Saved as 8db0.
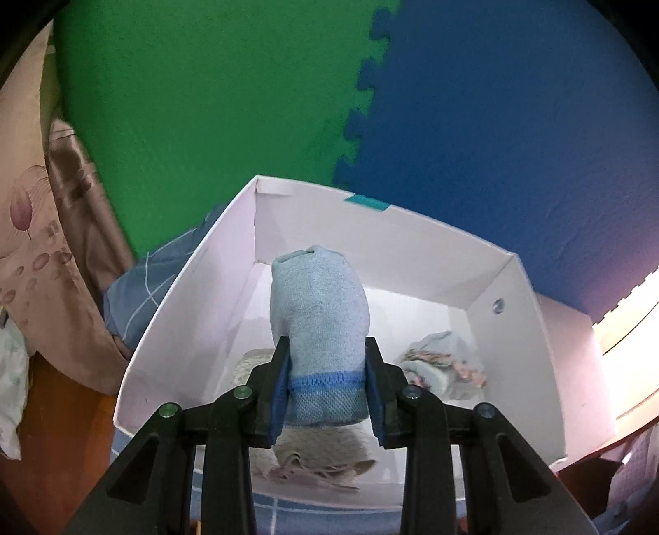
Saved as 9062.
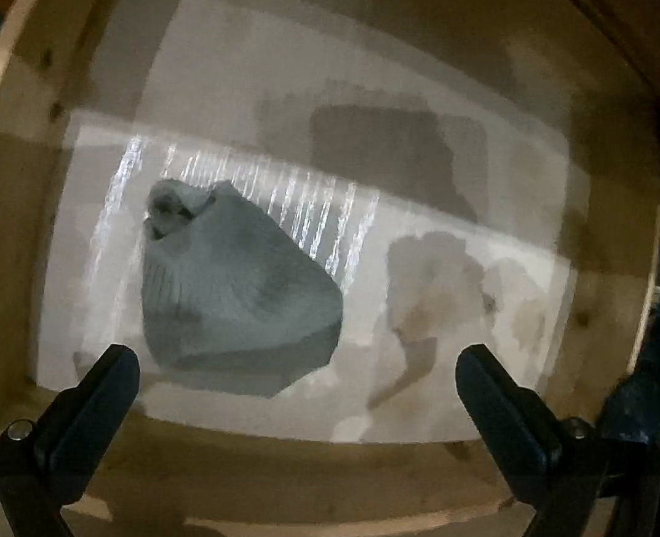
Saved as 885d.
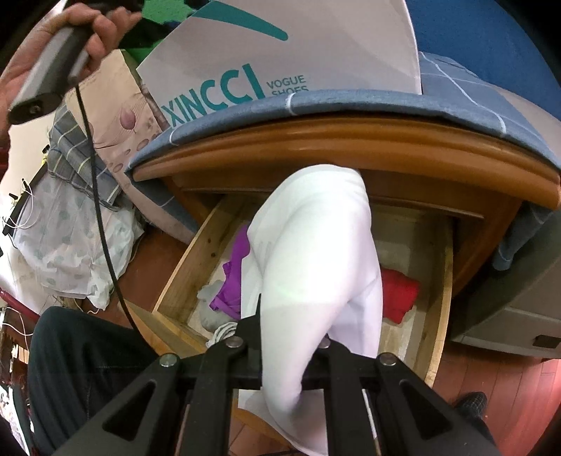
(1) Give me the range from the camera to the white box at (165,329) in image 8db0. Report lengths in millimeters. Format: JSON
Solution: {"answer_mm": 121}
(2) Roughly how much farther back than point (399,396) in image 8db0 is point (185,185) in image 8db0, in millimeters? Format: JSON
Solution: {"answer_mm": 292}
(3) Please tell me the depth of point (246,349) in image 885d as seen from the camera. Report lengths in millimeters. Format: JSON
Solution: {"answer_mm": 83}
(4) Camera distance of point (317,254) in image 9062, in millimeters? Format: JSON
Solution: {"answer_mm": 174}
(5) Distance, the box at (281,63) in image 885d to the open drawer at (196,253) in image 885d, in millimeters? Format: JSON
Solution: {"answer_mm": 310}
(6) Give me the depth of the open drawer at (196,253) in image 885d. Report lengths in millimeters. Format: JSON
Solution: {"answer_mm": 356}
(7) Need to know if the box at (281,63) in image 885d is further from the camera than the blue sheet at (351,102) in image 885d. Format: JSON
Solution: {"answer": true}
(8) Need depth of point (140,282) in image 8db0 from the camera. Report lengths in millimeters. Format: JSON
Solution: {"answer_mm": 345}
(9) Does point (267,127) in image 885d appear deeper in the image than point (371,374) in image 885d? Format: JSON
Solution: {"answer": true}
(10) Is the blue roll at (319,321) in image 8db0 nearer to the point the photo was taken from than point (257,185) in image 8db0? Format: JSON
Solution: {"answer": true}
